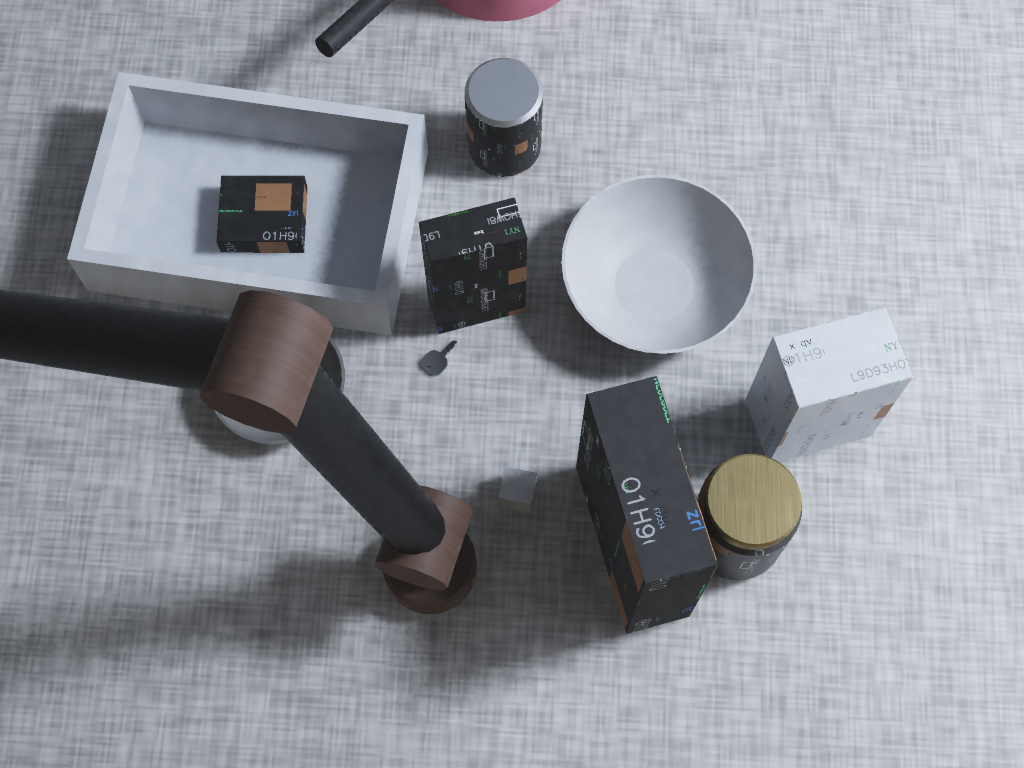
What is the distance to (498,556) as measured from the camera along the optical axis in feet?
4.714

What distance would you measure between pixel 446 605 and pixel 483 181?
0.434m

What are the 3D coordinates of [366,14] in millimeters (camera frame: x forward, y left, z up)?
(1475, 137, 347)

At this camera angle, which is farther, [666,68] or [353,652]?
[666,68]

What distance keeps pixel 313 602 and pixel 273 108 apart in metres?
0.474

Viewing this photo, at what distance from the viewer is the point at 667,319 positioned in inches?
59.49

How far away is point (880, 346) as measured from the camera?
133.0cm

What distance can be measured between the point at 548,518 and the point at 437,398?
0.514 feet

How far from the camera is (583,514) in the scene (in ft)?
4.758

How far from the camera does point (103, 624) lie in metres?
1.415

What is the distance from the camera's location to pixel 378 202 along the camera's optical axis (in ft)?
5.096

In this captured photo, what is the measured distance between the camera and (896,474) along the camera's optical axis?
57.62 inches

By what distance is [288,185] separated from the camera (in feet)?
5.021

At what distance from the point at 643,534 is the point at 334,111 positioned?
54.2cm

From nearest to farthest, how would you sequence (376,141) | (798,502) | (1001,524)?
(798,502) → (1001,524) → (376,141)

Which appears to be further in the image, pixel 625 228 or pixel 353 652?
pixel 625 228

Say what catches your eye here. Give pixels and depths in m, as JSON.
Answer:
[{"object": "can", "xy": [503, 116], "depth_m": 1.465}]

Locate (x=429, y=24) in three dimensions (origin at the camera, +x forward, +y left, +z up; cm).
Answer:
(162.5, 8.5, 37.2)
